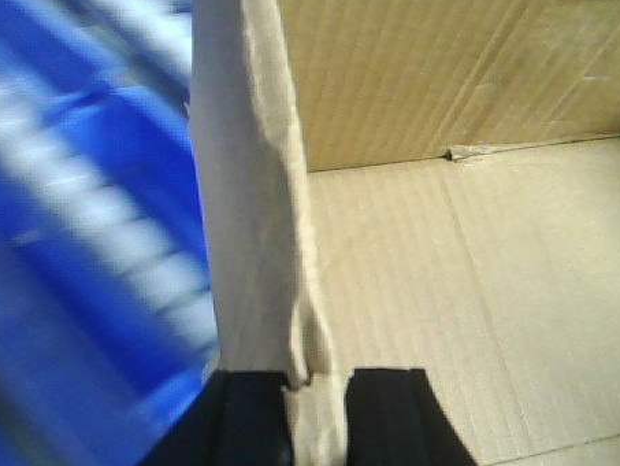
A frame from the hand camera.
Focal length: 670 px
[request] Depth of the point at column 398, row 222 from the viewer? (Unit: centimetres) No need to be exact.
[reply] Estimated at 33 centimetres.
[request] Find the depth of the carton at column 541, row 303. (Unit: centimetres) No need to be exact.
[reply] Somewhere near 33 centimetres.
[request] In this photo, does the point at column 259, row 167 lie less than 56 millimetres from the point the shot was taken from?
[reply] No.
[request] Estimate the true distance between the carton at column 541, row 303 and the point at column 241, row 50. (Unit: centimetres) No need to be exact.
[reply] Close to 25 centimetres.
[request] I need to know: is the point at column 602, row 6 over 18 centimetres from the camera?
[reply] Yes.
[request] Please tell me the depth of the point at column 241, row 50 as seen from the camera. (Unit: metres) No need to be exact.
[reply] The depth is 0.12 metres.
